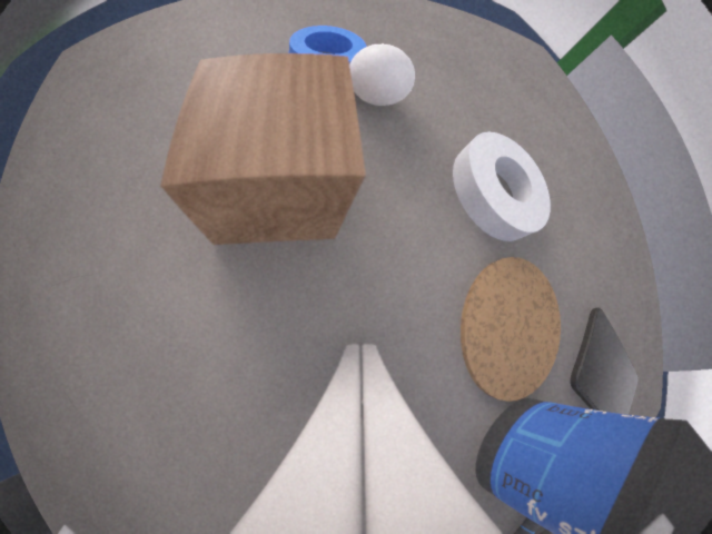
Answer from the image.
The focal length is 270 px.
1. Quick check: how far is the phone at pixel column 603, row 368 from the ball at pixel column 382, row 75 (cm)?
Around 26.6cm
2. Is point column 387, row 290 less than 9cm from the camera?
No
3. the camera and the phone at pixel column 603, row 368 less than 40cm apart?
Yes
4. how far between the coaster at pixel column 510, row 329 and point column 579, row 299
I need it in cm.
Around 9.0cm
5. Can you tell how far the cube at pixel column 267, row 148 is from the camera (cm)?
Around 6.7cm
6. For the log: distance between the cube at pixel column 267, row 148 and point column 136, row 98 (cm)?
Around 16.0cm
